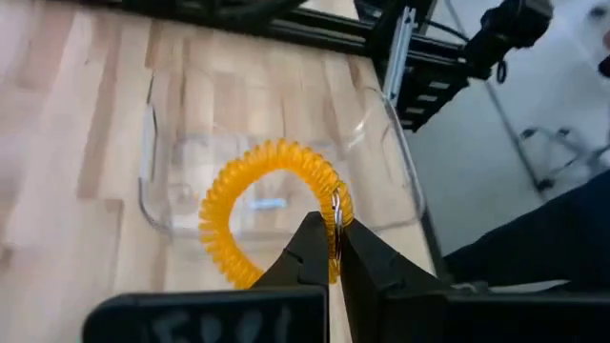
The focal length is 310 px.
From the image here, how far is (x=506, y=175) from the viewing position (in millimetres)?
2013

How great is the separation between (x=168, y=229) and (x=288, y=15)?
387mm

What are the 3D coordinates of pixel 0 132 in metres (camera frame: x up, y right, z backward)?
(0.043, -0.320, -0.319)

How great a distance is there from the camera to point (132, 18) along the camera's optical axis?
1.459 feet

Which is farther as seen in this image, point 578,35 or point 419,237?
point 578,35

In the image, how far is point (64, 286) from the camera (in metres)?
0.280

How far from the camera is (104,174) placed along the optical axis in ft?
1.095

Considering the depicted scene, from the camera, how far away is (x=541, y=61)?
274.0 centimetres

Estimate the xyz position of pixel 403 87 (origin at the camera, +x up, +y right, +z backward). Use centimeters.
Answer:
(17.7, 19.7, -63.0)

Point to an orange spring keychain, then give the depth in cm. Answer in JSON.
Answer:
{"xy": [273, 206], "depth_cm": 38.0}

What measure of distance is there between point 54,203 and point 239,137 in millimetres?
208

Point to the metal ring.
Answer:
(337, 214)

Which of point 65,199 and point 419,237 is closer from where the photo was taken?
point 65,199

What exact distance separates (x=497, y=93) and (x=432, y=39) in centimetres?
222.0

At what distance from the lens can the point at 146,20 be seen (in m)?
0.451

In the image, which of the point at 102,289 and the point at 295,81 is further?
the point at 295,81

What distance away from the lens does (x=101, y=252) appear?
302mm

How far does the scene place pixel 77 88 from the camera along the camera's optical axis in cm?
36.9

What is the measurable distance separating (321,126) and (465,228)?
1.510m
